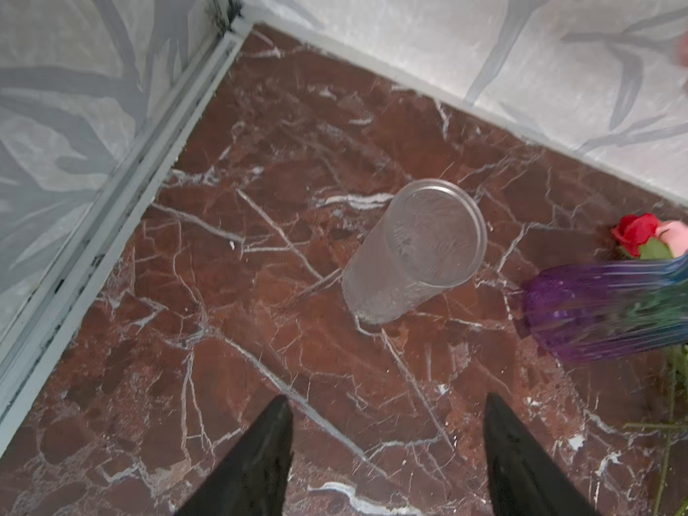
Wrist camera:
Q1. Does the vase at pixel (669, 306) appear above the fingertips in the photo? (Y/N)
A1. Y

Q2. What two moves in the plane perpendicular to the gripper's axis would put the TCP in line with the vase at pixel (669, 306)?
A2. right by 22.7 centimeters, down by 8.1 centimeters

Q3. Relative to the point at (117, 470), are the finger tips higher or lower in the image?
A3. higher

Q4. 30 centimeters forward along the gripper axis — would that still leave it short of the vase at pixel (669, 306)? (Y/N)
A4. N

